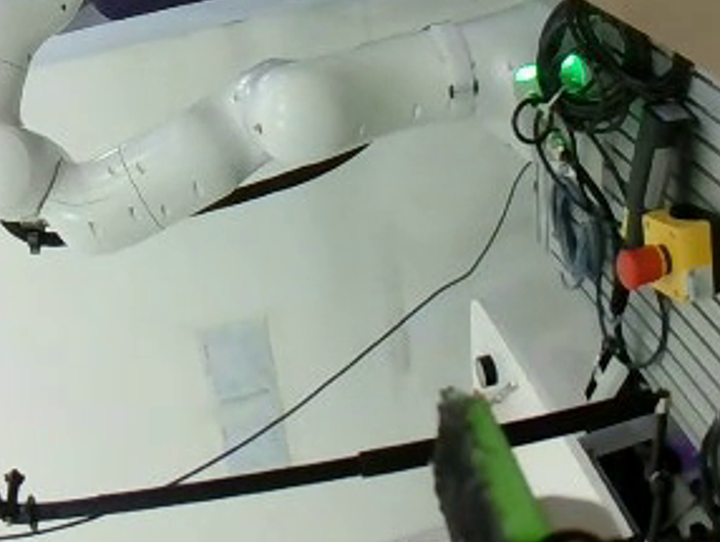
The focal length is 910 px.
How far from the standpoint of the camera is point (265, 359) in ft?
7.65

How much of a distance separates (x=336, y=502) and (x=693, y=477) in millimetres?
1887

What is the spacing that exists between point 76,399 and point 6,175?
1480mm

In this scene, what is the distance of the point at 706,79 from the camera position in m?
0.79

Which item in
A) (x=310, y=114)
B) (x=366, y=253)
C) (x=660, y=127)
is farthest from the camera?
(x=366, y=253)

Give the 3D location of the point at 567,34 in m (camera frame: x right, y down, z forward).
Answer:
(0.238, -0.258, 0.969)

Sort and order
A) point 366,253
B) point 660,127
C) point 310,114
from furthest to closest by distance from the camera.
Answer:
point 366,253 → point 310,114 → point 660,127

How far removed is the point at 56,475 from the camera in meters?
2.42

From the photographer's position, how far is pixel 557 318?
4.428 ft

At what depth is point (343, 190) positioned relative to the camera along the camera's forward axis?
2.15 metres

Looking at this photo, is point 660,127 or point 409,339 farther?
point 409,339

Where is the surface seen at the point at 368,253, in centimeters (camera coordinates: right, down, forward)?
(2.3, -4.3, 225.7)

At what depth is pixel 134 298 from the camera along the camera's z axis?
7.077 feet

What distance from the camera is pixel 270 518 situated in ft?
8.97

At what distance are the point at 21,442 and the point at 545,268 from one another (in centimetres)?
156.7

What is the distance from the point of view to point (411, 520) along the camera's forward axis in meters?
2.88

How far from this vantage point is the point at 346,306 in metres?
2.33

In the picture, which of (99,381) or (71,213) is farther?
(99,381)

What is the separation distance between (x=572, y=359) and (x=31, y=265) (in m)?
1.34

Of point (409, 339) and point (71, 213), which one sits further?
point (409, 339)

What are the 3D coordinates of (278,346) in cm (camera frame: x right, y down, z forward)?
(-21.0, 19.8, 234.1)

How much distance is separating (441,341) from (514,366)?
1.12m

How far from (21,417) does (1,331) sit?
284 millimetres
